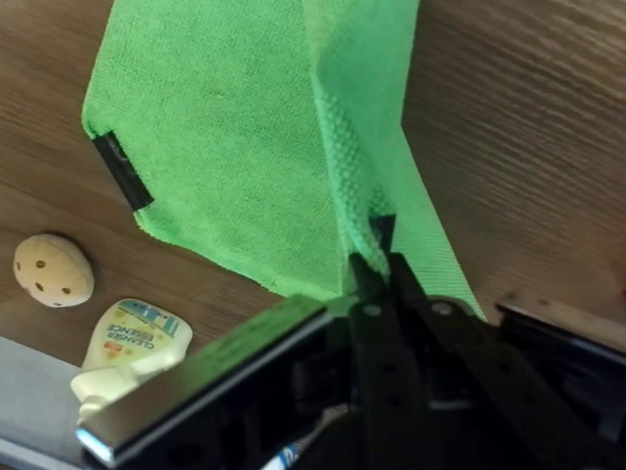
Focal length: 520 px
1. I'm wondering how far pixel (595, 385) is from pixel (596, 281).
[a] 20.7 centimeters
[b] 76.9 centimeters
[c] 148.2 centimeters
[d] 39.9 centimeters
[a] 20.7 centimeters
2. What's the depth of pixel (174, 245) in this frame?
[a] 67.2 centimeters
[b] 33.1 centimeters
[b] 33.1 centimeters
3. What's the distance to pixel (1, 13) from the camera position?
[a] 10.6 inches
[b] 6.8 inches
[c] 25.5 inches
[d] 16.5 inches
[a] 10.6 inches
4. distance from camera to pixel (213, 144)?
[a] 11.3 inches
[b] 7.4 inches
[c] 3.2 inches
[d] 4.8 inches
[a] 11.3 inches
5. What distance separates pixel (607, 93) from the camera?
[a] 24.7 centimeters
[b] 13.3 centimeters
[a] 24.7 centimeters
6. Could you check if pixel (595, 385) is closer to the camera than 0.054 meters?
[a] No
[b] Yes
[a] No
